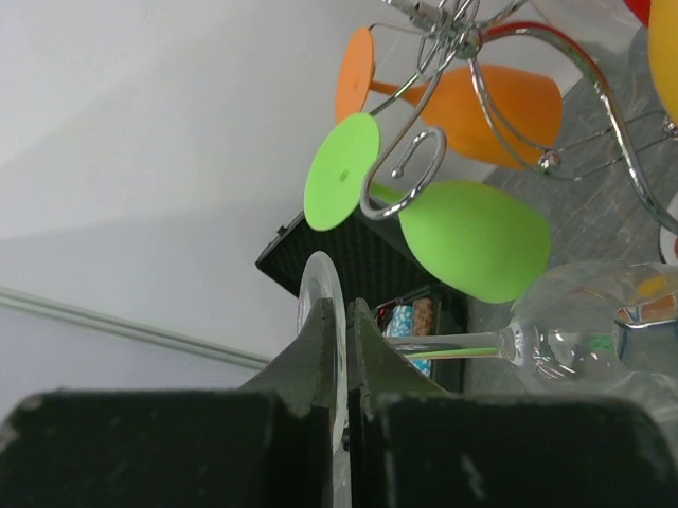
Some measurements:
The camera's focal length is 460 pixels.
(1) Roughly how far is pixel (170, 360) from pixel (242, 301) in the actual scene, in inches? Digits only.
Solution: 9.4
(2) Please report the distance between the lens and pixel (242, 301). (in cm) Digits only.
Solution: 101.0
